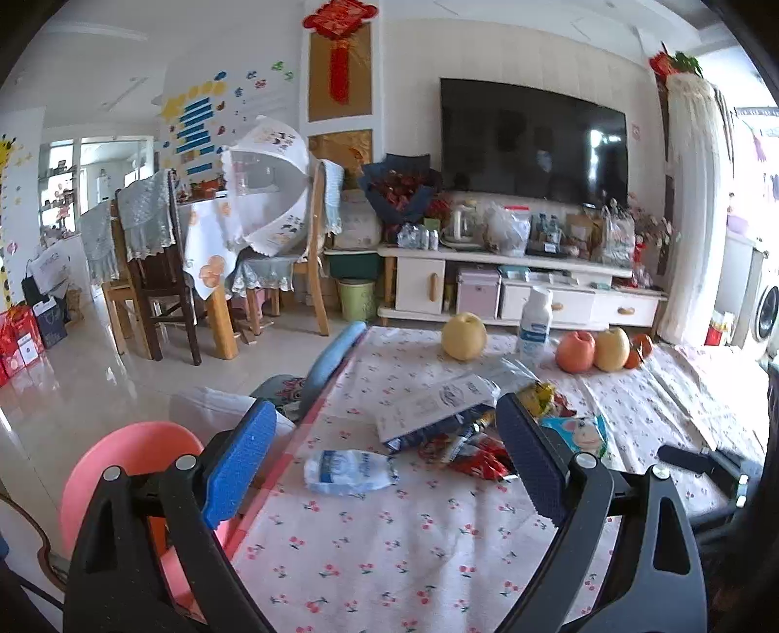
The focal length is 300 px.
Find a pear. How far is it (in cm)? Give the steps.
Position in the image: (464, 336)
Opposite edges: (464, 312), (464, 362)
Span in the image = 362 − 312 = 50 px
Actual span ≈ 8.5 cm
Distance = focal length × actual span ÷ span in the image = 300 × 8.5 ÷ 50 = 51.0 cm
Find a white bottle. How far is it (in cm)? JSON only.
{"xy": [533, 319], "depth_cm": 44.2}
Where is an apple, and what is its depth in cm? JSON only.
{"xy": [575, 352], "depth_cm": 42.6}
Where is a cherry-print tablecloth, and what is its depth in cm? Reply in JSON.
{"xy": [390, 559], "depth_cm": 19.3}
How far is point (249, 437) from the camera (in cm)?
8.6
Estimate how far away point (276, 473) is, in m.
0.28
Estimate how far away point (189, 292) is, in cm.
117.2
